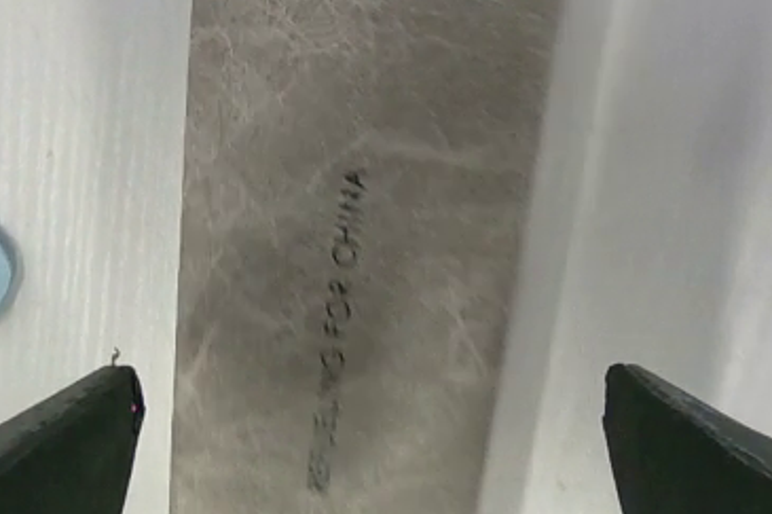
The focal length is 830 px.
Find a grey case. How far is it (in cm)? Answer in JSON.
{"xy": [369, 68], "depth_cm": 14.5}
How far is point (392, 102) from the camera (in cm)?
14.5
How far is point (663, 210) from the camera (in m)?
0.172
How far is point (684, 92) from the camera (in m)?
0.166
